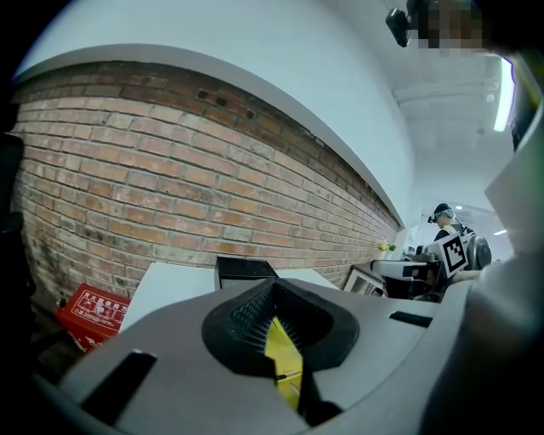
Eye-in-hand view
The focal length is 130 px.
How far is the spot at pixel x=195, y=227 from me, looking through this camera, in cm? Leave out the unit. 41.1
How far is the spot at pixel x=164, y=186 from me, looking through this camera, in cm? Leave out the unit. 33.9
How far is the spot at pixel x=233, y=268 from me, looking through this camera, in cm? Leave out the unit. 38.5
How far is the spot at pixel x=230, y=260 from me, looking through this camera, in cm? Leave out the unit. 42.6
